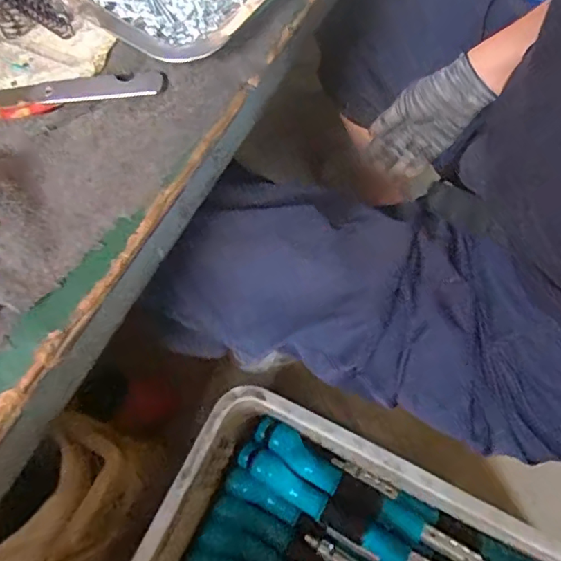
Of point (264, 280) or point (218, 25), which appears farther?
point (264, 280)

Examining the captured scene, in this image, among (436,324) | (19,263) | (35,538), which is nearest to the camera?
(19,263)

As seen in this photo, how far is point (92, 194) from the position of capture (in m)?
0.319

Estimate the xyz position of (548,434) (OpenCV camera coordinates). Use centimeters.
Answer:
(21.0, 11.9, 39.6)

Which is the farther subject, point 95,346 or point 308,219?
point 308,219

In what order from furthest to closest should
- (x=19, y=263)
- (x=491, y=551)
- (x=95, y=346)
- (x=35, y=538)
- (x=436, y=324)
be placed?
(x=491, y=551) → (x=35, y=538) → (x=436, y=324) → (x=95, y=346) → (x=19, y=263)

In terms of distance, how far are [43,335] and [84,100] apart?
0.519 feet

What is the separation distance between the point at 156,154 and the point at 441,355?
0.883ft

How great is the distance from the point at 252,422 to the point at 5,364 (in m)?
0.487

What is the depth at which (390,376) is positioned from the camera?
17.19 inches

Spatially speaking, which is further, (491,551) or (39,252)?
(491,551)

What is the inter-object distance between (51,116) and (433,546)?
2.179 ft

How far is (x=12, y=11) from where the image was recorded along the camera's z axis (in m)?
0.364

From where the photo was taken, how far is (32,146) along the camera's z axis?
1.079 feet

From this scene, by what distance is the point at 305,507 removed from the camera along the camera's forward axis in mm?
700

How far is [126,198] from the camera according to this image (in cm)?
31.7

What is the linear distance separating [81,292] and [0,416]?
73 mm

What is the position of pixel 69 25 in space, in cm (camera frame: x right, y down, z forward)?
(-15.5, -18.9, 36.5)

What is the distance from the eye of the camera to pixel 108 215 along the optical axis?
0.314m

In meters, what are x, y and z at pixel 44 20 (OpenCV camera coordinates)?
(-0.173, -0.192, 0.366)

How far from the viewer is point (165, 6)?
13.29 inches

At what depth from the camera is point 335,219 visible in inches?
17.30

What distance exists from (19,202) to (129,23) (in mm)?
140
